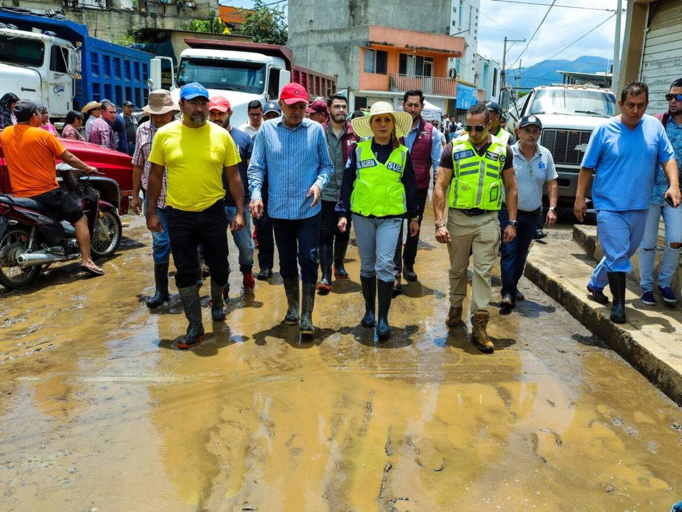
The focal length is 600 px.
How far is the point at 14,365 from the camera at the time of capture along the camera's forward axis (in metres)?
4.23

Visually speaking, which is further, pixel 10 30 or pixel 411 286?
pixel 10 30

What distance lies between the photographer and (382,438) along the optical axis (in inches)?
131

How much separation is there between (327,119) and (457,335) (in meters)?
3.43

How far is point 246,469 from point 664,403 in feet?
9.05

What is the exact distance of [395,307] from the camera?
573 centimetres

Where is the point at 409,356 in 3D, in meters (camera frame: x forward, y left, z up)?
(4.54, -0.52, -0.76)

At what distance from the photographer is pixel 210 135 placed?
457 cm

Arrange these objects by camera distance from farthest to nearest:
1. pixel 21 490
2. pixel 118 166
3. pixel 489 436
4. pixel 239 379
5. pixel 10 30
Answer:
1. pixel 10 30
2. pixel 118 166
3. pixel 239 379
4. pixel 489 436
5. pixel 21 490

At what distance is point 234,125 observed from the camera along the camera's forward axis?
44.8 ft

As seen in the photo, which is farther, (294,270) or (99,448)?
(294,270)

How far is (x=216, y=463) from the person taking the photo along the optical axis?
119 inches

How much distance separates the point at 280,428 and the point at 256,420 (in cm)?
18

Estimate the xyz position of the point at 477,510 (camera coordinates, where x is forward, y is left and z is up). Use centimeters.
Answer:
(272, -62, -116)

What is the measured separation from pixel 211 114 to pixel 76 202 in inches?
76.8

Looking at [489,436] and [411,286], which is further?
[411,286]

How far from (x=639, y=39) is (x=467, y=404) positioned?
7.41 m

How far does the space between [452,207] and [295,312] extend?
5.24 feet

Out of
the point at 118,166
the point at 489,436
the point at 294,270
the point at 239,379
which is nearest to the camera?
the point at 489,436

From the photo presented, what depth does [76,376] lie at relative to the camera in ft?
13.3

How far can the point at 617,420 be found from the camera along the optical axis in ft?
12.0

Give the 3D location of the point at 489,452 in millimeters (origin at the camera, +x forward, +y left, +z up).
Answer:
(3207, -800, -1057)

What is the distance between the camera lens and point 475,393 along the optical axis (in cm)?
392
